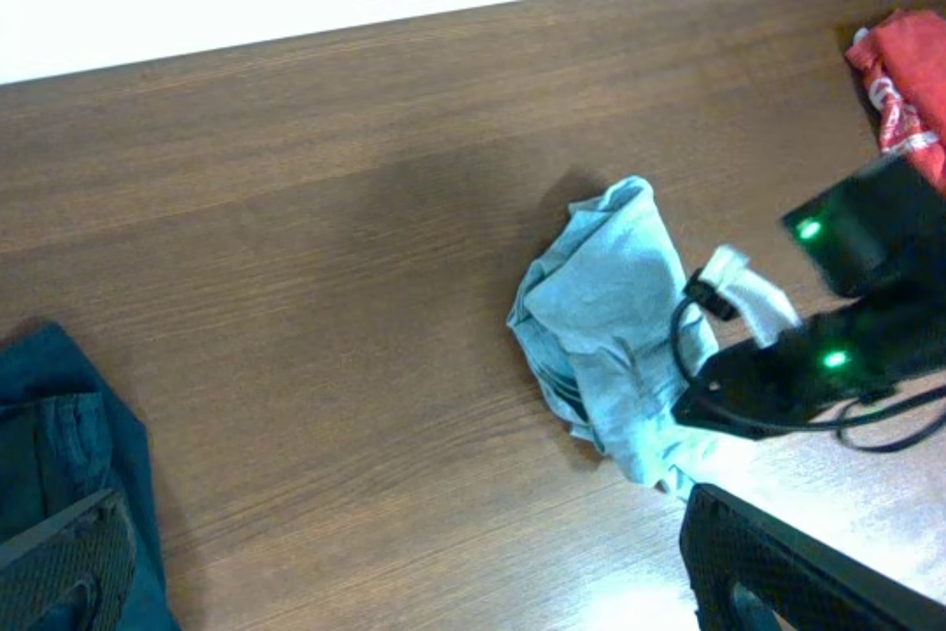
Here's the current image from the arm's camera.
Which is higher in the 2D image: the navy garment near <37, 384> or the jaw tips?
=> The navy garment near <37, 384>.
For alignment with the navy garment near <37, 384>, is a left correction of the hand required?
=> Yes.
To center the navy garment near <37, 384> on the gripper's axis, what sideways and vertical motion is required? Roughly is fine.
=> Left by 28 cm, then down by 16 cm.
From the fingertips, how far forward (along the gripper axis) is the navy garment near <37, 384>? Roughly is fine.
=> ~28 cm.
